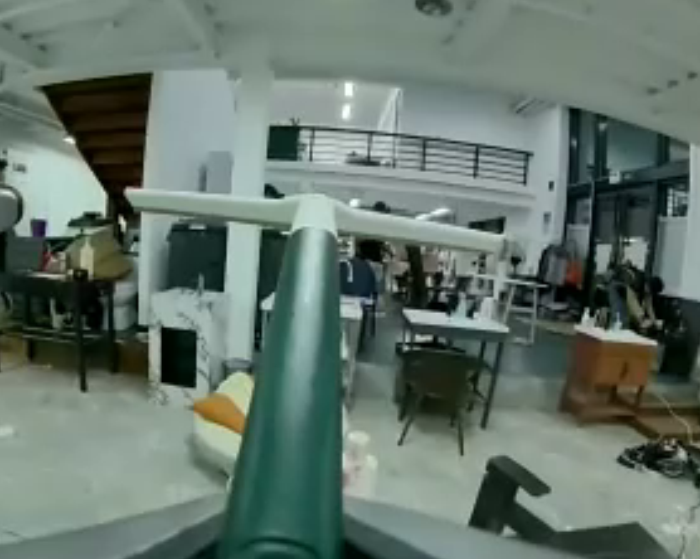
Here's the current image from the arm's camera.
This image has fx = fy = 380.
[INFO] pixel x=134, y=152 depth: 3.84 meters
[INFO] pixel x=310, y=8 depth: 2.40 meters
[INFO] pixel x=598, y=66 depth: 2.75 meters
[INFO] pixel x=479, y=76 depth: 2.84 meters
